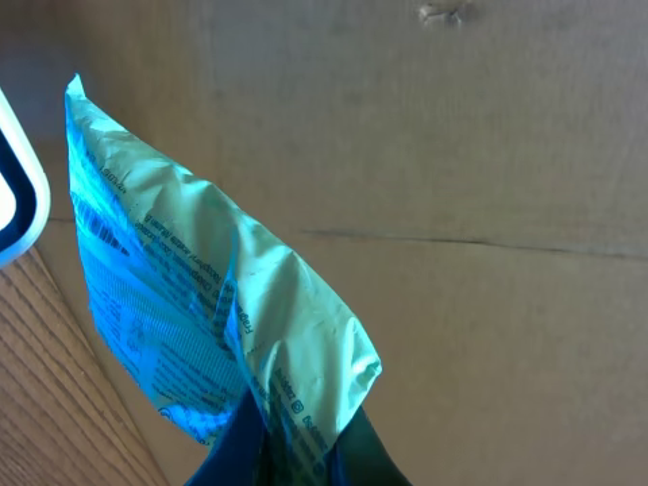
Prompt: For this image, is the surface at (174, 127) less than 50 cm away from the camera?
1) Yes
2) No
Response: 1) Yes

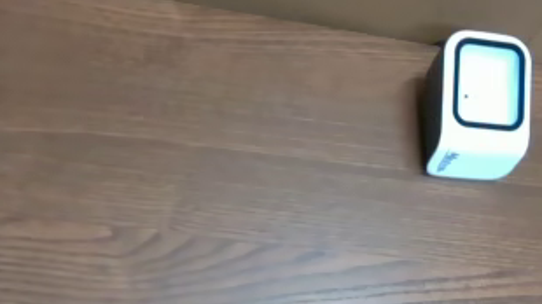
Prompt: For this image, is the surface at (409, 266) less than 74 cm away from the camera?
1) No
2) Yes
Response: 2) Yes

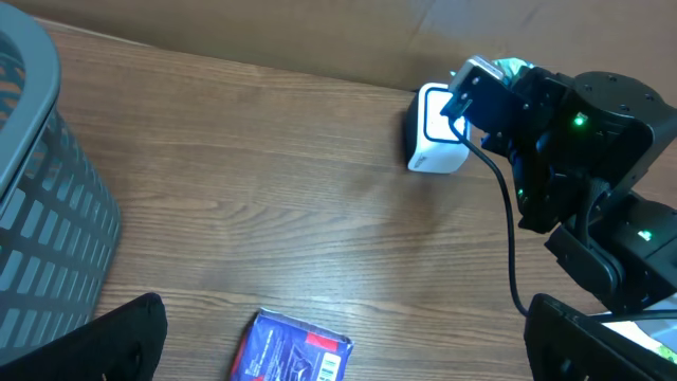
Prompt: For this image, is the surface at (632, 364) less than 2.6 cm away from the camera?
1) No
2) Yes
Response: 1) No

